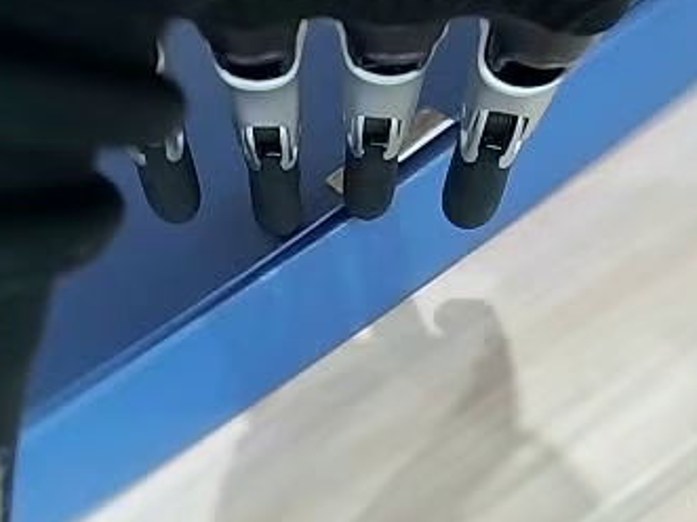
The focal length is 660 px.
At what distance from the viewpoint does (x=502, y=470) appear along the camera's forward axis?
18.6 cm

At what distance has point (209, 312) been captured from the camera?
6.98 inches

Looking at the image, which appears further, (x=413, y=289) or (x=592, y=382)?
(x=413, y=289)

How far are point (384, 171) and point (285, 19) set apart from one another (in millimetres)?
90

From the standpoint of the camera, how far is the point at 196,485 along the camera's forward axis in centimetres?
19.8

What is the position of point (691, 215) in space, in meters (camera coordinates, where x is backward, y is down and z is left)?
(-0.229, -0.012, -0.104)

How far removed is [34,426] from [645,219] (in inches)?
7.68

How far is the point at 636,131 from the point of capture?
0.256m

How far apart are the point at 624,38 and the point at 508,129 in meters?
0.096

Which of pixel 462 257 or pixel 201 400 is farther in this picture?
pixel 462 257

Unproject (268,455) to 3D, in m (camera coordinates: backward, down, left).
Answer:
(-0.201, 0.061, 0.025)

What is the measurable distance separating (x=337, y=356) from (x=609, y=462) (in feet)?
0.278

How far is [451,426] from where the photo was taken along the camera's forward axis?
19.7 centimetres

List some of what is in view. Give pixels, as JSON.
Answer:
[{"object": "blue folder", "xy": [304, 287]}]

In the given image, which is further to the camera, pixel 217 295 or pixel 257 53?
pixel 217 295

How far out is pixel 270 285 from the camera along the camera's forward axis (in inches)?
7.31

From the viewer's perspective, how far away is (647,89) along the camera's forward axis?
0.807 ft

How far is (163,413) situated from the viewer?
0.612 ft
